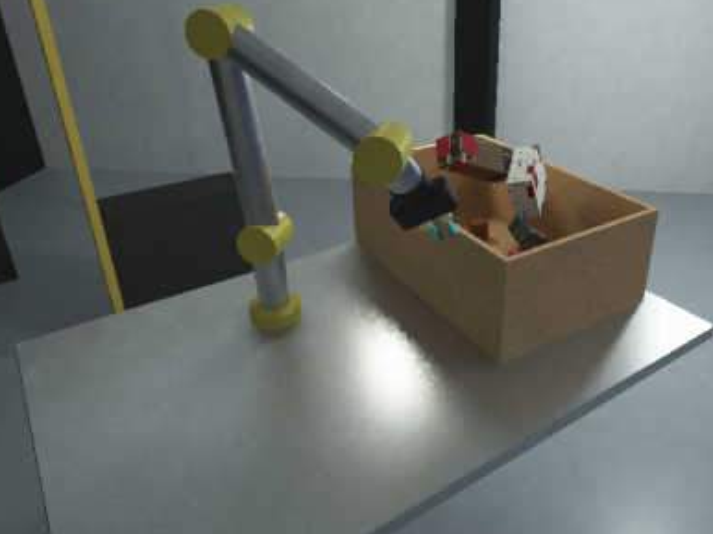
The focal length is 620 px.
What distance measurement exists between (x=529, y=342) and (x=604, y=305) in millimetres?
206

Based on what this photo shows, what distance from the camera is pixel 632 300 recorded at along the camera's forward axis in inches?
49.91

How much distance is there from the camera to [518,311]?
1.103 metres

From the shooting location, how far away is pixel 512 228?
1.332 metres

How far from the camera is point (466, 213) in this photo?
1723 millimetres

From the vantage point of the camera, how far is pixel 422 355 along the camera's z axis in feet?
3.895

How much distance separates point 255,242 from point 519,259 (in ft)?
1.632

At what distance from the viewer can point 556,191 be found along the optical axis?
142.6 centimetres

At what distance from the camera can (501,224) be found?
5.410 ft

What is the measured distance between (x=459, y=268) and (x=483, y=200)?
0.588 metres

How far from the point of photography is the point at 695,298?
256.0 centimetres

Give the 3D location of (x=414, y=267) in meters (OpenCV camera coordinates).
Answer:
(0.129, -0.001, 1.354)

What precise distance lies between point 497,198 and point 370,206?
1.293 ft

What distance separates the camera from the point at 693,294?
101.80 inches

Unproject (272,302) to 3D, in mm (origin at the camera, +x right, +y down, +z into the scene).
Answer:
(-163, 68, 1288)

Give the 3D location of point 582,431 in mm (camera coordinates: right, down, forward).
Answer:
(734, 535, 1963)

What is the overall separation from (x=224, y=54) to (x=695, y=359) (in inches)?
79.78

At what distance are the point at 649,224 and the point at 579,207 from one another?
21.0cm
